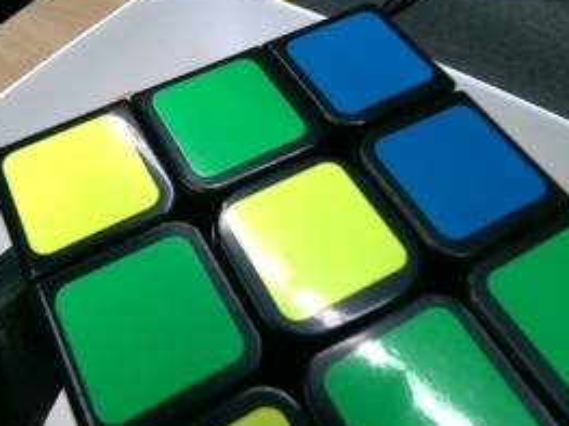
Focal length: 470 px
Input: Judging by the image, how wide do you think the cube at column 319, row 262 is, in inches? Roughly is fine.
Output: Approximately 1 in.
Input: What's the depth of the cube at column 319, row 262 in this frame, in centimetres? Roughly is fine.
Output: Approximately 7 cm.
